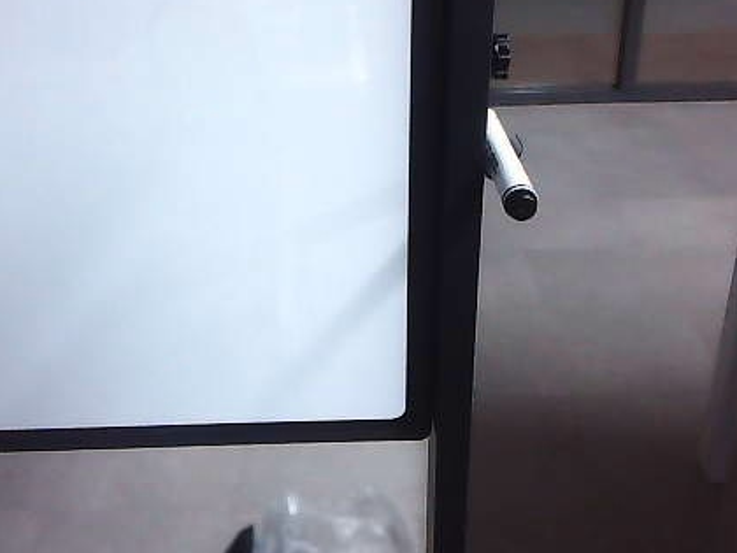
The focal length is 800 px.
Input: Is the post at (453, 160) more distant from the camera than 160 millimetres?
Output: Yes.
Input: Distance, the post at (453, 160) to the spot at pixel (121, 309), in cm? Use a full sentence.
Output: In the real scene, the post at (453, 160) and the spot at pixel (121, 309) are separated by 20.9 centimetres, point to point.
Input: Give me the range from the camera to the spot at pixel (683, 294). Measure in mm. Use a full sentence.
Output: The depth of the spot at pixel (683, 294) is 2002 millimetres.
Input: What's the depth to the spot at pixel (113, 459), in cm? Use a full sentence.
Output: The camera is separated from the spot at pixel (113, 459) by 152.6 centimetres.
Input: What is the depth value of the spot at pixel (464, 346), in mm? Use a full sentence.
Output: The spot at pixel (464, 346) is at a depth of 463 millimetres.
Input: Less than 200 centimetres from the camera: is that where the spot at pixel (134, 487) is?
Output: Yes.
